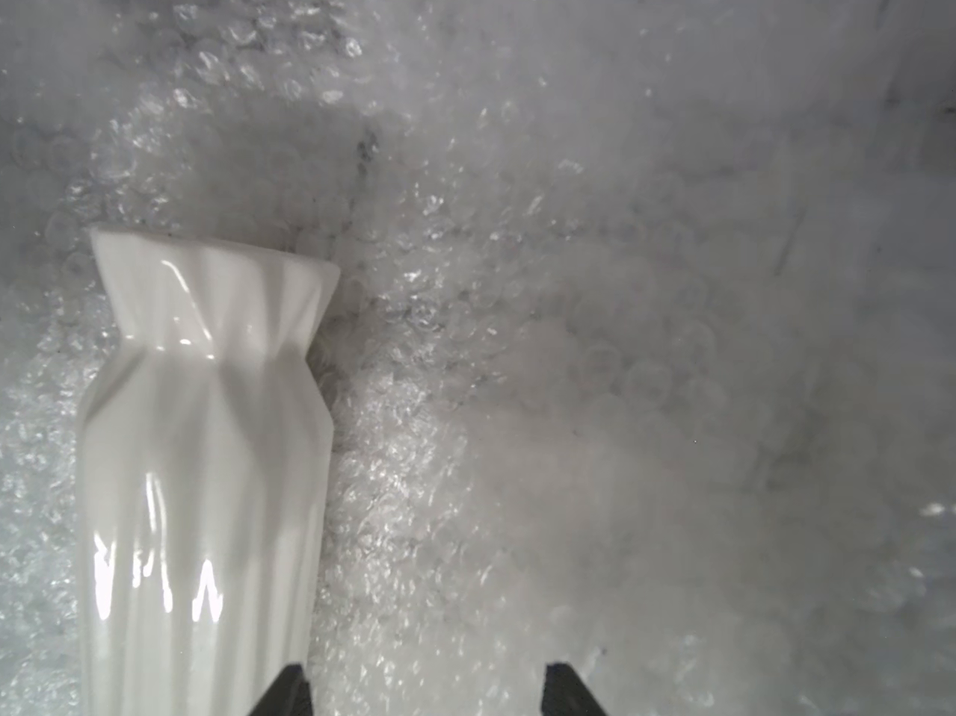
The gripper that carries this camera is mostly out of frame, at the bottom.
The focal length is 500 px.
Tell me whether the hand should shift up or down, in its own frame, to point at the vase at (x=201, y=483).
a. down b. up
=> b
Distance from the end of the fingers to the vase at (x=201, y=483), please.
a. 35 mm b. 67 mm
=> b
